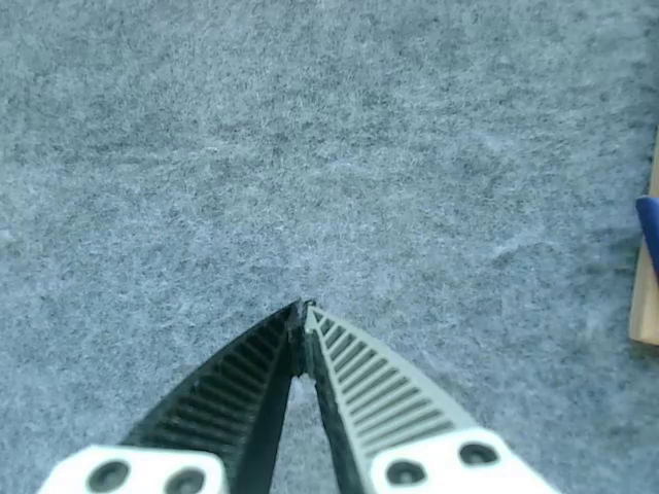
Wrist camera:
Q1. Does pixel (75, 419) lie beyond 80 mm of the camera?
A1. Yep.

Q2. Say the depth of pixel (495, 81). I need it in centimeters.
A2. 15.2 cm.

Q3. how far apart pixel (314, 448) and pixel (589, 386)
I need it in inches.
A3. 3.5 in.

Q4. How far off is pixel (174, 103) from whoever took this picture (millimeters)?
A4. 173 mm.

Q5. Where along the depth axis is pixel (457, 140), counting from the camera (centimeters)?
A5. 15.3 cm.

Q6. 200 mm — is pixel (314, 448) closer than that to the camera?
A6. Yep.

